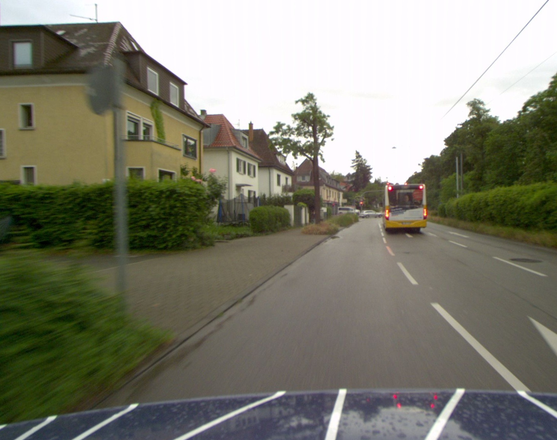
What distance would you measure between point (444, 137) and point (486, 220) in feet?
174

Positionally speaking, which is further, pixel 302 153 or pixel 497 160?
pixel 497 160

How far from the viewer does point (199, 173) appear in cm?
2734

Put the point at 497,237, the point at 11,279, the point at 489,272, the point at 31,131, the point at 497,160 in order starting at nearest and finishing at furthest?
the point at 11,279, the point at 489,272, the point at 497,237, the point at 31,131, the point at 497,160

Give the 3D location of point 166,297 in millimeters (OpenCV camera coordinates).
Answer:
(-1913, 1407, 6839)

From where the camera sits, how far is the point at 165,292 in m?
7.23

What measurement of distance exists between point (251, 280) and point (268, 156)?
125 ft

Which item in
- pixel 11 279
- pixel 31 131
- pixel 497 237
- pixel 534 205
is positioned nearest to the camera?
pixel 11 279

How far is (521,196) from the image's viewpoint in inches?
569

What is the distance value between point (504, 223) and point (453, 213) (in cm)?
1311

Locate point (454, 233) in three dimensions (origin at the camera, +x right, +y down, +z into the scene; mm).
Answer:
(10689, 809, 19387)

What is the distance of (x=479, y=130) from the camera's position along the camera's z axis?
3759 centimetres

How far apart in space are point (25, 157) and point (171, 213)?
10.6m

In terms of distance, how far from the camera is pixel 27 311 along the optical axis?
11.1 feet

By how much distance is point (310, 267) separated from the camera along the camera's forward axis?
1042 centimetres

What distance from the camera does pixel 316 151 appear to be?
21420 millimetres

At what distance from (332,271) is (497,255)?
555cm

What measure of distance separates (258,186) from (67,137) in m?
22.6

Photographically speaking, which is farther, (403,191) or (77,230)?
(403,191)

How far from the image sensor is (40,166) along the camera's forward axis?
62.9ft

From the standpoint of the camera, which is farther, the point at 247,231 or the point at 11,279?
the point at 247,231

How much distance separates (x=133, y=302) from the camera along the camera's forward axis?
6563 mm

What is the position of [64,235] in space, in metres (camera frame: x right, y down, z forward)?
(-7.43, 0.54, 14.30)
